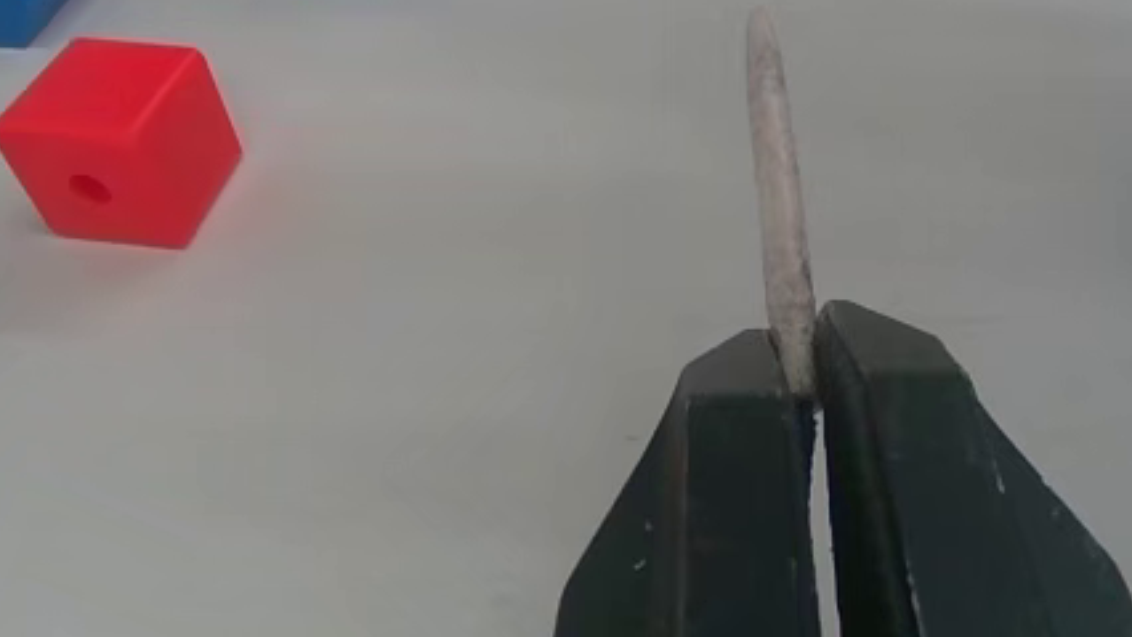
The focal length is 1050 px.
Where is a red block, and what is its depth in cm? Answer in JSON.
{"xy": [118, 141], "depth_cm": 18.7}
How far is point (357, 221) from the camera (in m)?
0.213
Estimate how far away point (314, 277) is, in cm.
20.3
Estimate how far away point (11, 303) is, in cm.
19.8
